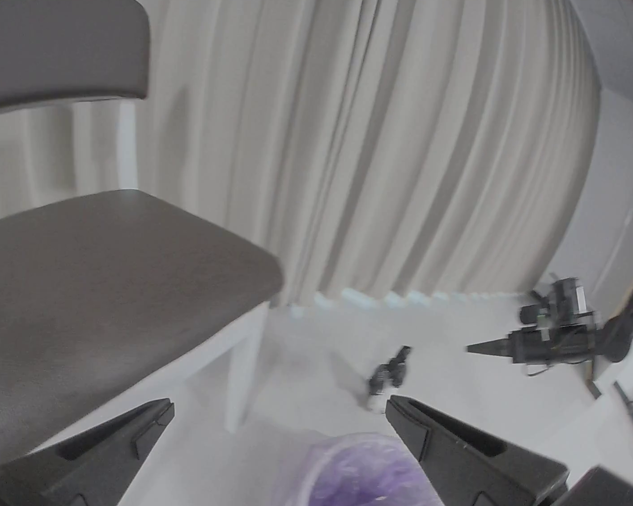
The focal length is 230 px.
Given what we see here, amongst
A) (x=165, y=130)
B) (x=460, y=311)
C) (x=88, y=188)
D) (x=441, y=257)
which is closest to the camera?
(x=88, y=188)

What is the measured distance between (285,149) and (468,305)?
4.893 ft

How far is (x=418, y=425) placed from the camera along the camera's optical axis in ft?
0.201

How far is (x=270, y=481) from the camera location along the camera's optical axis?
32.5 cm

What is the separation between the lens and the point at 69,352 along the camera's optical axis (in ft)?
0.230

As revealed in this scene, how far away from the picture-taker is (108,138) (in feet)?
1.279

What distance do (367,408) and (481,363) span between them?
70.9 cm

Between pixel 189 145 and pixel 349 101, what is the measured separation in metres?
0.418

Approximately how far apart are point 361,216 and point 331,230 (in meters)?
0.129

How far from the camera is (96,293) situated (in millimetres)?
112

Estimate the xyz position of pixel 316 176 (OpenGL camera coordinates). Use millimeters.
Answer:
(4, 207, -628)

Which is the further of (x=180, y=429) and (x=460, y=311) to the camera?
(x=460, y=311)

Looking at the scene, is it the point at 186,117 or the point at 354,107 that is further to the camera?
the point at 354,107

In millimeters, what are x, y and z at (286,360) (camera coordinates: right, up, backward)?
(-81, -315, -633)

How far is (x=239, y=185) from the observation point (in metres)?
0.638

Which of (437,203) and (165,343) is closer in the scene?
(165,343)

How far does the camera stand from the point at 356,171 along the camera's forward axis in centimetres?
76.4

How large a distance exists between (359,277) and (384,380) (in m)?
0.527

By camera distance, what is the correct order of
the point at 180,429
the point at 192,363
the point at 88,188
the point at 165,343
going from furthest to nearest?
1. the point at 88,188
2. the point at 180,429
3. the point at 192,363
4. the point at 165,343

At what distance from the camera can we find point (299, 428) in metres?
0.456

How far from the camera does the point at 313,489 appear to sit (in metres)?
0.211

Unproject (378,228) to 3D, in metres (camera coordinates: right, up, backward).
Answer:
(0.246, 0.099, -0.932)

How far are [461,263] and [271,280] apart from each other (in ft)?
4.500
